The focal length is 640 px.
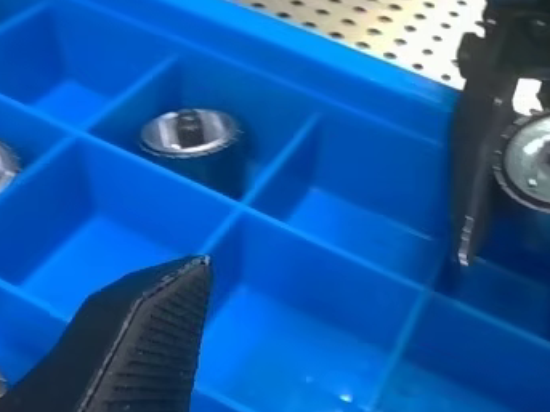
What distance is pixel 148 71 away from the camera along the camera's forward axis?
241 millimetres

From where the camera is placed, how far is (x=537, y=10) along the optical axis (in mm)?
164

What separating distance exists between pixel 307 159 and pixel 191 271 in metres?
0.124

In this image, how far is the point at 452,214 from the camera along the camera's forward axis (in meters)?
0.154

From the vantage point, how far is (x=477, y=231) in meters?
0.151

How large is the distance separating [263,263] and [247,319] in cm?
1.9

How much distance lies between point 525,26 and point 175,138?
0.116 meters

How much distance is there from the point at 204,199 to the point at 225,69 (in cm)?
5.5

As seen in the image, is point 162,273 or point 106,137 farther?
point 106,137

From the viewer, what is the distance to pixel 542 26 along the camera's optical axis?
0.168m

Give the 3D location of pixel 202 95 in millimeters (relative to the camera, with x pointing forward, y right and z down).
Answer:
(234, -26, -40)

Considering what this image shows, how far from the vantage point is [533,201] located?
14.6cm

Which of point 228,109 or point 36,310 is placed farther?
point 228,109

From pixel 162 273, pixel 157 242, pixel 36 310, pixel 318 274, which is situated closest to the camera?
pixel 162 273

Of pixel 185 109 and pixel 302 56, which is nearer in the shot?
pixel 302 56

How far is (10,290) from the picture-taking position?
0.161 meters

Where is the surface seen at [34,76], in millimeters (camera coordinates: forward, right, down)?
(251, -90, -49)

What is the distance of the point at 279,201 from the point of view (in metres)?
0.210

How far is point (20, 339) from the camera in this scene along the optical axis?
0.575 ft

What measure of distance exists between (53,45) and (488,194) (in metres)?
0.178

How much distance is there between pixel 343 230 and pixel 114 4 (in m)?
0.114

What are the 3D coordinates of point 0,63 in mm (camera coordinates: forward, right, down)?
(236, -96, -50)

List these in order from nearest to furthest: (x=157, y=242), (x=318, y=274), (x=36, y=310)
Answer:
(x=36, y=310)
(x=318, y=274)
(x=157, y=242)
